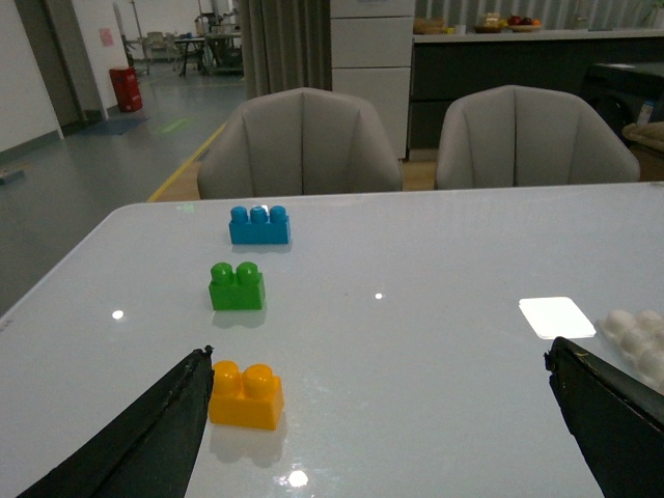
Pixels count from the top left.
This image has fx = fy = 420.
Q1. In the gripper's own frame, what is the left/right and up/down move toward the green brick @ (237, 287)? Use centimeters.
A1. left 12.8 centimeters, down 22.8 centimeters

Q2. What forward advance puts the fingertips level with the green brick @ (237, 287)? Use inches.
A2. around 14.0 inches

